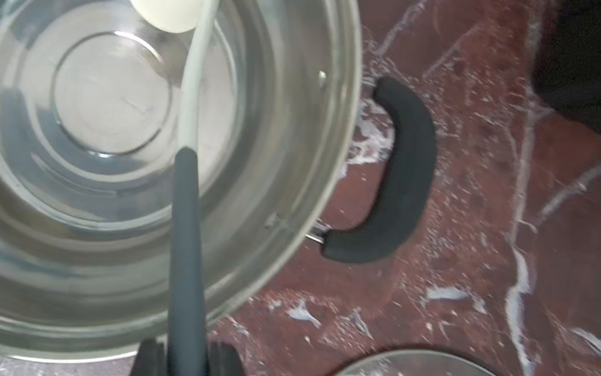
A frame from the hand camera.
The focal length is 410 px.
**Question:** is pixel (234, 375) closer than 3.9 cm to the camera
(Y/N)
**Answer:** N.

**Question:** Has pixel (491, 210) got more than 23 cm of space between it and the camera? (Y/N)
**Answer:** Y.

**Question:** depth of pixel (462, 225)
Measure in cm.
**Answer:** 36.6 cm.

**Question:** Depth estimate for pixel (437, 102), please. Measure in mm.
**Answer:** 359 mm.

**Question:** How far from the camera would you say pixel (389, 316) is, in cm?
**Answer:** 34.5 cm.

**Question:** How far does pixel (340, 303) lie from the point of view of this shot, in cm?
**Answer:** 33.2 cm.

